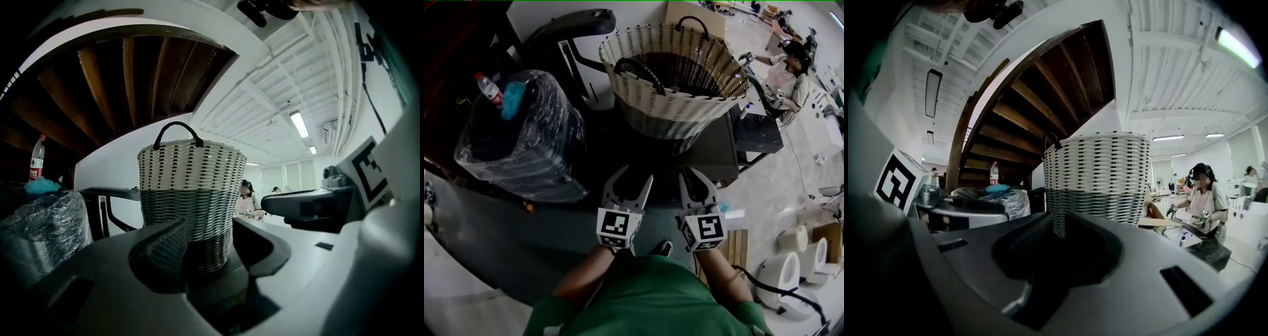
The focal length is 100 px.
For the log: distance between pixel (978, 175) and the brown wooden staircase seen at (1039, 112)?
[1] 689 millimeters [2] 5282 millimeters [3] 1359 millimeters [4] 2679 millimeters
3
Distance from camera: which is greater, pixel (981, 168) or pixel (1004, 168)?
[1] pixel (1004, 168) [2] pixel (981, 168)
1
Please estimate how far pixel (1122, 186) lies from pixel (1004, 168).
[1] 905 millimeters [2] 1781 millimeters
2
Of the brown wooden staircase seen at (1039, 112) and pixel (1133, 146), which is a longer way from the camera?
[1] the brown wooden staircase seen at (1039, 112) [2] pixel (1133, 146)
1
Camera-to-pixel (1068, 139) range?
[1] 169 millimeters [2] 242 millimeters [3] 118 millimeters [4] 82 millimeters
2
Please tell me the depth of pixel (978, 175) as seen from the camera.
[1] 2046 millimeters [2] 1365 millimeters
2
Pixel (1104, 82) — depth?
[1] 472 millimeters [2] 741 millimeters [3] 1163 millimeters
3
Where along the depth axis is pixel (1122, 186), counting from the camera?
[1] 127 millimeters [2] 201 millimeters
2
